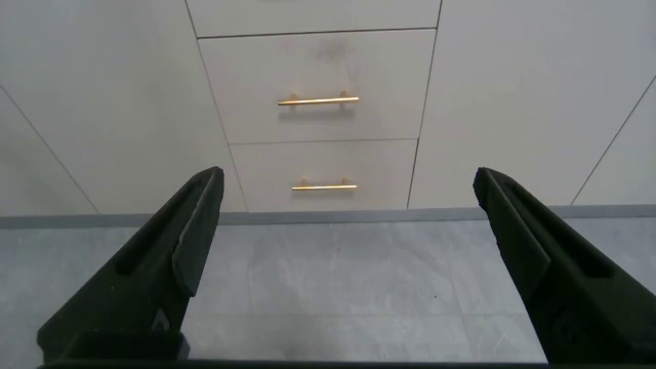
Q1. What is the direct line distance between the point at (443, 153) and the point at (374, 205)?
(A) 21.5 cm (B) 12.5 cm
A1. (A)

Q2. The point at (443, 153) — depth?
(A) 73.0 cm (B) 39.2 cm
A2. (A)

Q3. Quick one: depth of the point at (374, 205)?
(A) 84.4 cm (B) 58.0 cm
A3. (A)

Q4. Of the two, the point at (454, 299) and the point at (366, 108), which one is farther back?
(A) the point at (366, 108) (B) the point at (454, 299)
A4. (B)

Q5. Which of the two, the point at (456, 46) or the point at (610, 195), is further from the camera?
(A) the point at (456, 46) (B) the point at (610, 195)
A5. (B)

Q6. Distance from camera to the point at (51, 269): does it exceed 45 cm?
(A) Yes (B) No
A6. (A)

